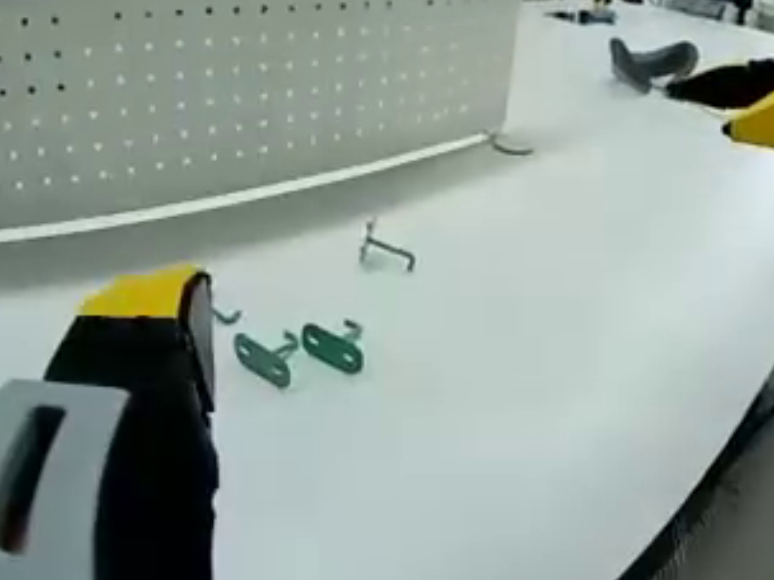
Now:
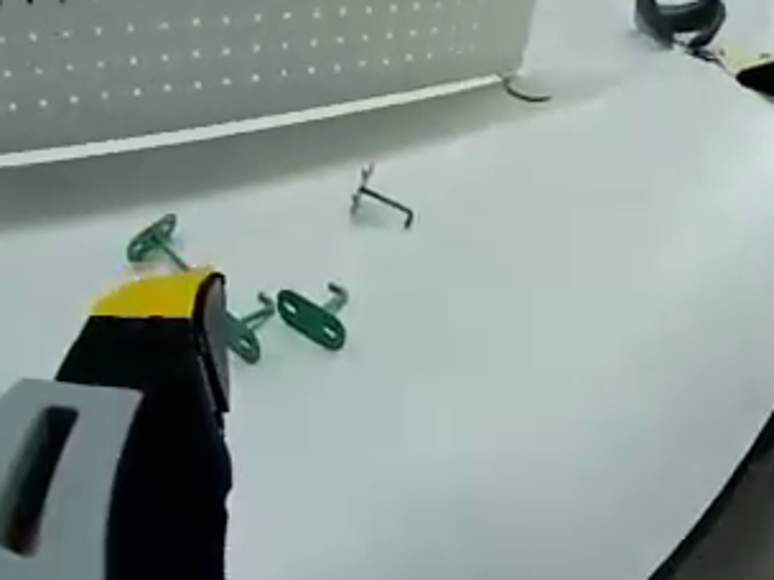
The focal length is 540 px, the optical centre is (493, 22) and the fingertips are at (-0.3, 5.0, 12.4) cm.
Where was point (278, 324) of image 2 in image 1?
[303, 355]
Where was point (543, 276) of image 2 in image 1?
[536, 304]
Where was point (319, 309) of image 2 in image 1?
[339, 339]
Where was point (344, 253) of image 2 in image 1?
[358, 294]
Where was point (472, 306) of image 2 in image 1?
[473, 333]
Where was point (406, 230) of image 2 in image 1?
[409, 273]
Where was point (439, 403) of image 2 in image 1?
[448, 414]
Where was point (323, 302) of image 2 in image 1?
[341, 333]
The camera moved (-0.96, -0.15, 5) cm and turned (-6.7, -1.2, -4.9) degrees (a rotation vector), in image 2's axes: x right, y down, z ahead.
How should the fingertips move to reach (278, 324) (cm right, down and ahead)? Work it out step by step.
In image 1: (303, 355)
Lens distortion: too large to triangulate
Estimated depth ≈ 24.5 cm
Right of the camera ≈ -11.8 cm
Down from the camera ≈ 16.5 cm
Offset = (right, down, depth) − fingertips = (-11.8, 16.5, 24.5) − (-0.3, 5.0, 12.4) = (-11.5, 11.5, 12.1) cm
If I closed now, would that point be between the fingertips? no
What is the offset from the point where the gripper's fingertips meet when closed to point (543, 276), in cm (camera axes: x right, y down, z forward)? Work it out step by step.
In image 1: (536, 304)
Lens distortion: too large to triangulate
Estimated depth ≈ 33.0 cm
Right of the camera ≈ 3.3 cm
Down from the camera ≈ 16.9 cm
Offset = (right, down, depth) − fingertips = (3.3, 16.9, 33.0) − (-0.3, 5.0, 12.4) = (3.6, 11.9, 20.6) cm
If I closed now, would that point be between the fingertips? no
